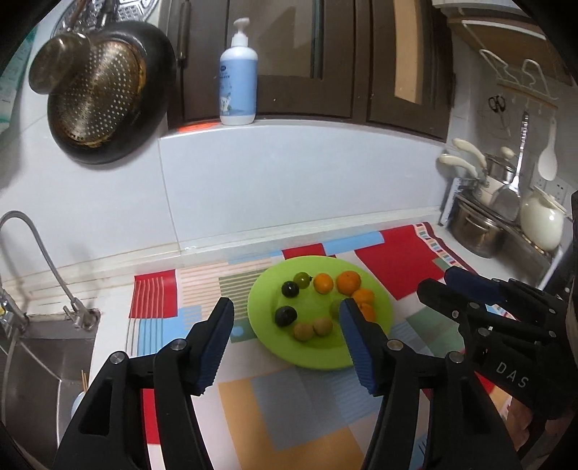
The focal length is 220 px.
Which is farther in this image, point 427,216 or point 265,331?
point 427,216

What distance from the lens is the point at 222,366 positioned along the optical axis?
24.6cm

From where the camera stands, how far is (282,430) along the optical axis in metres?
0.180

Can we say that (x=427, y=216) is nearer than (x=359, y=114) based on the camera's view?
No

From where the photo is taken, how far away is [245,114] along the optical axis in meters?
0.293

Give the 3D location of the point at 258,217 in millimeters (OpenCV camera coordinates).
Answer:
(-50, -51, 392)

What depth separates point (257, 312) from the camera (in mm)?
302

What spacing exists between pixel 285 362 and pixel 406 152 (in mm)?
476

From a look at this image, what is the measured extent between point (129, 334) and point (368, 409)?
0.339 meters

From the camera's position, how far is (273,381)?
23.3 cm

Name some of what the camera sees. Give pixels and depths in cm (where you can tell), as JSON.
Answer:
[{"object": "perforated brass strainer", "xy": [98, 98]}, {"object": "dark brown cabinet doors", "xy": [307, 54], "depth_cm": 31.5}]

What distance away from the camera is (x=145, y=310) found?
0.970ft

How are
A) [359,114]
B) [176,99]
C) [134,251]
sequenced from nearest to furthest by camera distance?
[176,99], [134,251], [359,114]

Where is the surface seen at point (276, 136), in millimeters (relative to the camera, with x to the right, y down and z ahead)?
(-15, -172, 319)

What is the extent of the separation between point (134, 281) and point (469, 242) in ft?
2.638

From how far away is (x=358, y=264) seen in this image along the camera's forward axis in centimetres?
42.1

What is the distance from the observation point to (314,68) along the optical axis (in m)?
0.336

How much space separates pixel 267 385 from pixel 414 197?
540mm
